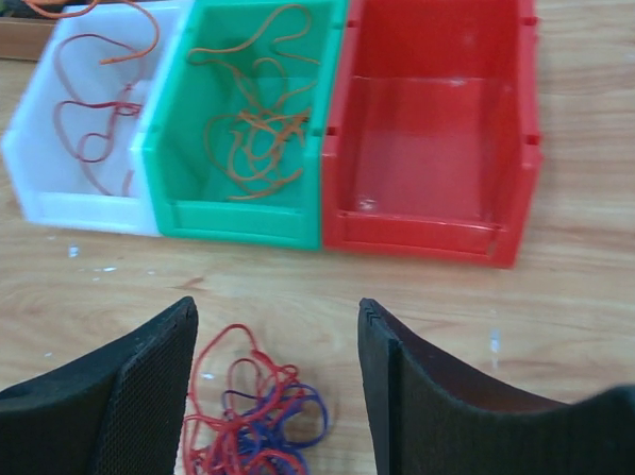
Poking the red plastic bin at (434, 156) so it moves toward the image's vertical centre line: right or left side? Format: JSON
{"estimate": "right"}

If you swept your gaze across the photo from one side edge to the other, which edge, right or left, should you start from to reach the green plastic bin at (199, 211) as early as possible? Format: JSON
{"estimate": "left"}

